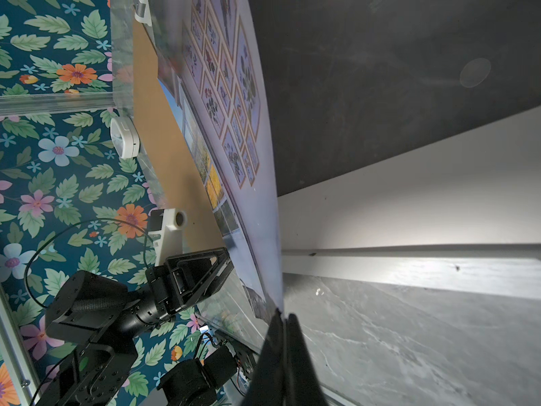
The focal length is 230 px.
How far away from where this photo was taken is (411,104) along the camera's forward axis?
120 millimetres

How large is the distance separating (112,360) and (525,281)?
40.6cm

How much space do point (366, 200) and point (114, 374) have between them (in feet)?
1.199

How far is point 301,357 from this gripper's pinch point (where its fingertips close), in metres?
0.027

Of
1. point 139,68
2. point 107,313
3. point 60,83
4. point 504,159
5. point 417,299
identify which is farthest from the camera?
point 60,83

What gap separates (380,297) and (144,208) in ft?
2.679

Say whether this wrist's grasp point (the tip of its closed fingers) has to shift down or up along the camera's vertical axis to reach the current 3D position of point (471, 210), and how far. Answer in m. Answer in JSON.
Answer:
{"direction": "up", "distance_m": 0.044}

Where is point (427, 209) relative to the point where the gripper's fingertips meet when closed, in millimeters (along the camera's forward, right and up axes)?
(35, 89, 44)

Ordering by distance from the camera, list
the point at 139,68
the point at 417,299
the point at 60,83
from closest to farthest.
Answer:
the point at 417,299 < the point at 139,68 < the point at 60,83

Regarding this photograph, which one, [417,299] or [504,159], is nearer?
[504,159]

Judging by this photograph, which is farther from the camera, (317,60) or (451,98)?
(317,60)

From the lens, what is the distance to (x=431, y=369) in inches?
6.44

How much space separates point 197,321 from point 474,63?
0.915 meters

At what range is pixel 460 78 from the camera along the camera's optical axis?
10.1 centimetres

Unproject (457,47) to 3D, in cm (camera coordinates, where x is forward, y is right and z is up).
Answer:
(9.8, 8.7, 6.8)

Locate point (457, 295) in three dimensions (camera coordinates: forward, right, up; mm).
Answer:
(133, 115, -53)

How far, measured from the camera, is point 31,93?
2.196 ft

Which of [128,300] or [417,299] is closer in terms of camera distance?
[417,299]

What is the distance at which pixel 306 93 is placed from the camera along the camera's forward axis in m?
0.171

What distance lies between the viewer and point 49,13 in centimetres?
49.4

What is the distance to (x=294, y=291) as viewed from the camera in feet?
0.897

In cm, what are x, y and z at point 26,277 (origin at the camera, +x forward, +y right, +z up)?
(63.7, -63.5, -18.0)

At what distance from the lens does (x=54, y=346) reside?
2.104 feet

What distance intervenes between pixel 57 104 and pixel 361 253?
0.950 metres

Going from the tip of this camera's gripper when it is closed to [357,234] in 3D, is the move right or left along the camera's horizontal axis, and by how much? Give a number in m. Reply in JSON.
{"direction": "right", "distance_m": 0.065}

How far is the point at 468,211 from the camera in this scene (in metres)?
0.115

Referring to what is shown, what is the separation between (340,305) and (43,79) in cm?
89.9
